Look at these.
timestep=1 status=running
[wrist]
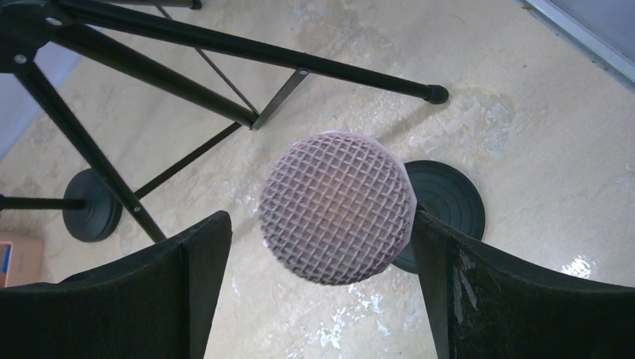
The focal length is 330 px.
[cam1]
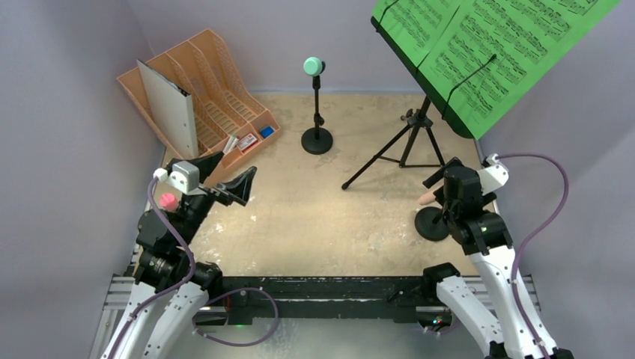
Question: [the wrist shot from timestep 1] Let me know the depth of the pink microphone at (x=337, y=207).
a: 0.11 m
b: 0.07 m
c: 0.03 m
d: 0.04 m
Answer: a

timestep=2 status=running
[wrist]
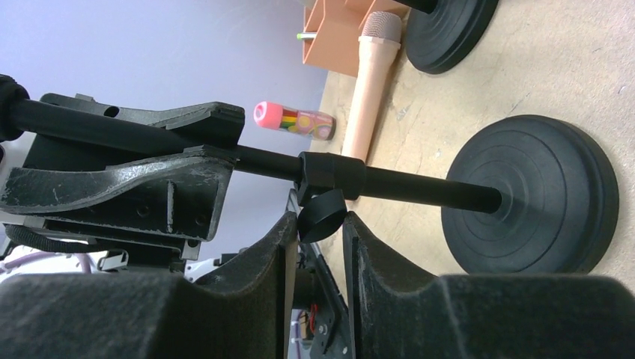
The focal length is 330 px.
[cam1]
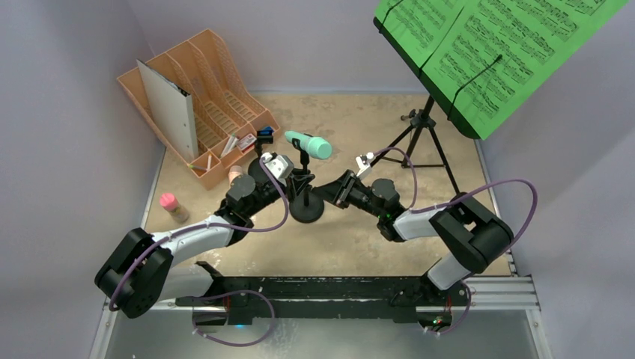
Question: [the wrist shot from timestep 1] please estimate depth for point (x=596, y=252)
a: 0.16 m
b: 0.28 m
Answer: b

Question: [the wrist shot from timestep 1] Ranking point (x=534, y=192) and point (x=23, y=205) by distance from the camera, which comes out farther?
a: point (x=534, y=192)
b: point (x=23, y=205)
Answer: b

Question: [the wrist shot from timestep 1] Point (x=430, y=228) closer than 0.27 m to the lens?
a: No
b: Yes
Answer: b

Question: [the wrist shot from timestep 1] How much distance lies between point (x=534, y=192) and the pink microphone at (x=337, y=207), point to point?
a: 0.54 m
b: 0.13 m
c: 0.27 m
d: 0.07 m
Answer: c

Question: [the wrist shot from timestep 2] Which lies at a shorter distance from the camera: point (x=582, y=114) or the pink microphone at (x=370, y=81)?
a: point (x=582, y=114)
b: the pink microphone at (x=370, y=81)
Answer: a

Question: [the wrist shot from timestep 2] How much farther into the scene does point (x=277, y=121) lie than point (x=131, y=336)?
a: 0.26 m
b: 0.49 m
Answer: b

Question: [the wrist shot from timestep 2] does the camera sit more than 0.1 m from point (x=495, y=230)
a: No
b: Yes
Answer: b

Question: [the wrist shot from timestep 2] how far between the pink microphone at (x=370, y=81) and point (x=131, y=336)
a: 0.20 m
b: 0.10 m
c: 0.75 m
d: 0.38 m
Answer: d

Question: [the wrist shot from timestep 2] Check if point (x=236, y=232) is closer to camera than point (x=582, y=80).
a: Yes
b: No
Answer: b

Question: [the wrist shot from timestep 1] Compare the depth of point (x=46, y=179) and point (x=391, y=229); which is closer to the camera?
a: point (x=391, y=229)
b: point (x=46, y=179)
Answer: a

